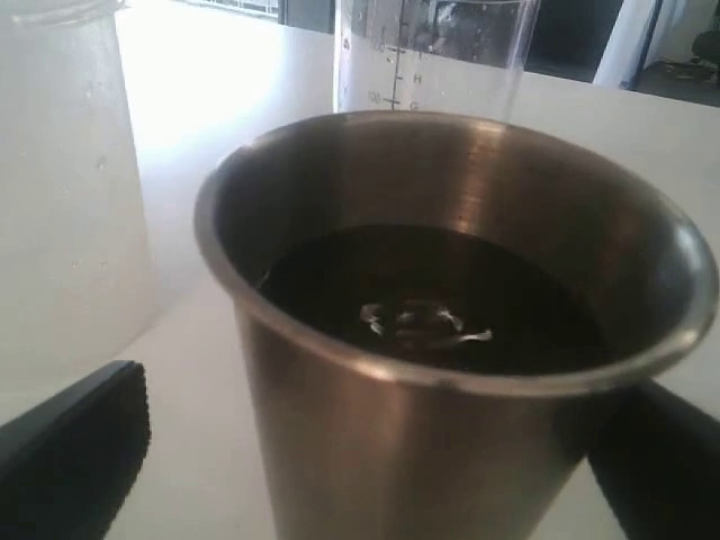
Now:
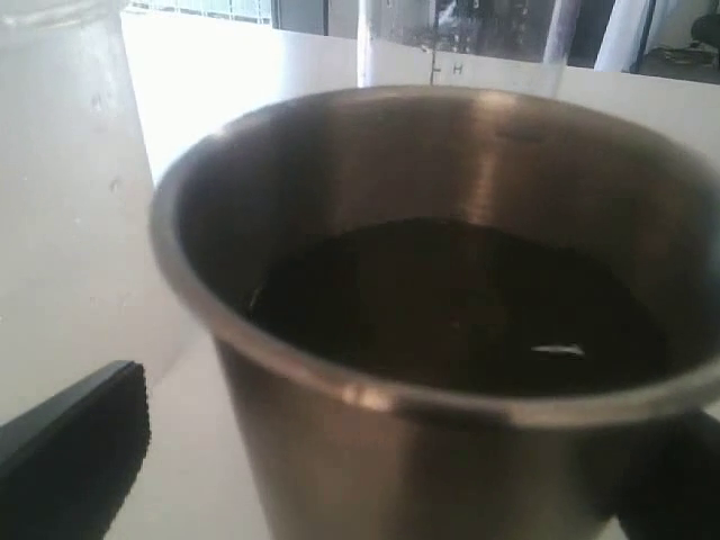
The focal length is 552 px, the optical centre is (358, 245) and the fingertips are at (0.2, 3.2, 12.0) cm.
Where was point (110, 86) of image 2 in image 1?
[103, 76]
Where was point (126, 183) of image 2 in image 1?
[112, 162]
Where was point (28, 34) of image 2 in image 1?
[31, 30]
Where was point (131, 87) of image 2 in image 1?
[121, 77]
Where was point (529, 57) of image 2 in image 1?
[493, 69]
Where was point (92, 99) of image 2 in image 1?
[85, 87]
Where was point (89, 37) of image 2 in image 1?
[86, 34]
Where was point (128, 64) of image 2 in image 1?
[121, 58]
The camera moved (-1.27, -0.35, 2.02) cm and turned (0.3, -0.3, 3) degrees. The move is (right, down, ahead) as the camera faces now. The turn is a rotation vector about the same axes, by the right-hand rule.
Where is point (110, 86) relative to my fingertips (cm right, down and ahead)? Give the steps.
Match in image 1: (103, 76)
Lens distortion: small
Corrected for the turn = (103, 76) rotated by (-0.3, 0.3, -3) degrees = (99, 93)
Shift in x = 99 − 110 = -11 px
Pixels from centre = 99 − 358 = -259 px
Depth = (focal length × move right − pixels from centre × move ahead) ÷ shift = (552 × (-1.27) − (-259) × 2.02) ÷ (-11) = (-701.04 − (-523.18)) ÷ (-11) = -177.86 ÷ (-11) = 16.2 cm
Right of the camera = (x − centre x) × depth ÷ focal length = (110 − 358) × 16.2 ÷ 552 = -7.3 cm
Down from the camera = (y − centre y) × depth ÷ focal length = (86 − 245) × 16.2 ÷ 552 = -4.7 cm
From the fingertips = (right, down, depth) − fingertips = (-7.3, -4.7, 16.2) − (0.2, 3.2, 12.0) = (-7.5, -7.9, 4.2) cm
Would the fingertips close on that exact spot? no
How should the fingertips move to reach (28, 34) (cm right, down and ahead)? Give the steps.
Match in image 1: (31, 30)
Lens distortion: small
Corrected for the turn = (31, 30) rotated by (-0.3, 0.3, -3) degrees = (25, 51)
Shift in y = 51 − 34 = 17 px
Pixels from centre = 51 − 245 = -194 px
Depth = (focal length × move down − pixels from centre × move ahead) ÷ shift = (552 × (-0.35) − (-194) × 2.02) ÷ 17 = (-193.2 − (-391.88)) ÷ 17 = 198.68 ÷ 17 = 11.7 cm
Right of the camera = (x − centre x) × depth ÷ focal length = (28 − 358) × 11.7 ÷ 552 = -7.0 cm
Down from the camera = (y − centre y) × depth ÷ focal length = (34 − 245) × 11.7 ÷ 552 = -4.5 cm
From the fingertips = (right, down, depth) − fingertips = (-7.0, -4.5, 11.7) − (0.2, 3.2, 12.0) = (-7.2, -7.7, -0.3) cm
Would the fingertips close on that exact spot? no
